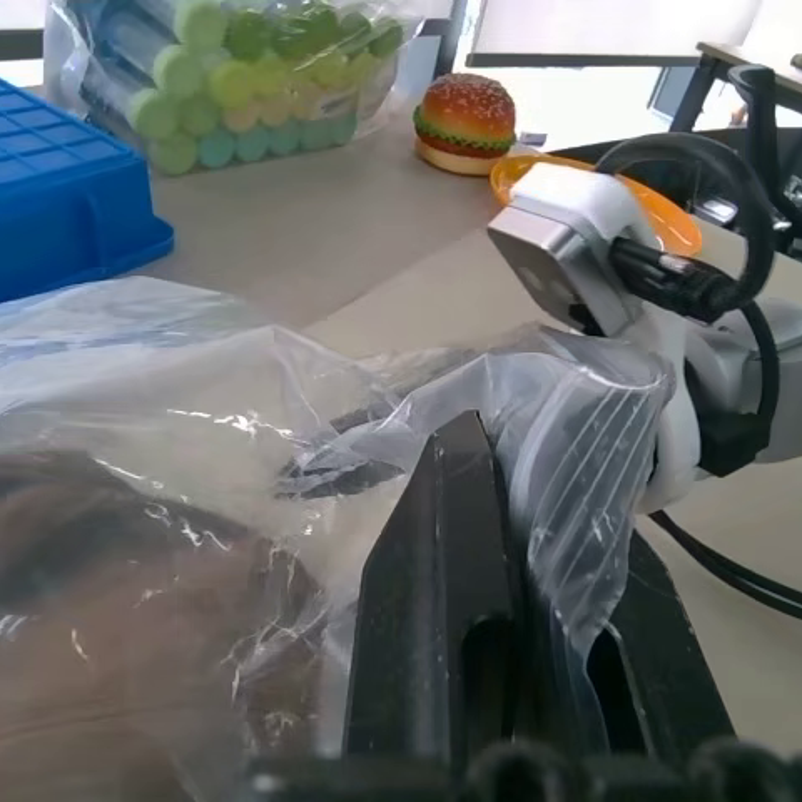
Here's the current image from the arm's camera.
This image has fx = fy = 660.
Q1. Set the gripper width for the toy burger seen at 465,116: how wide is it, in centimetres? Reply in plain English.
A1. I'd estimate 8.9cm.

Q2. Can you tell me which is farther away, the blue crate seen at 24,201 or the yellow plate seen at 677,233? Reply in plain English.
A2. I'd go with the yellow plate.

